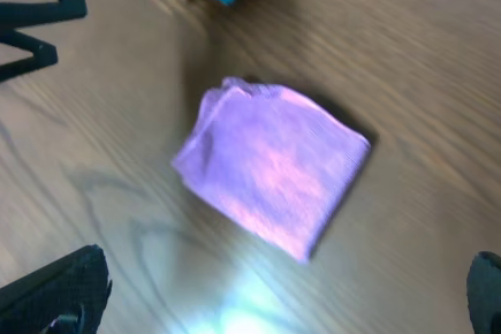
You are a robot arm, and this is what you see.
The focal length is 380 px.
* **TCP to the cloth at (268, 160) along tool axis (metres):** 0.230
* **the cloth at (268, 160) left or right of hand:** left
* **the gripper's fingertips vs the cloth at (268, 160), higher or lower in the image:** lower
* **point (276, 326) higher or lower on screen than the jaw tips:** lower
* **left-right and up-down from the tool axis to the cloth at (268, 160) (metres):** left by 0.016, down by 0.085
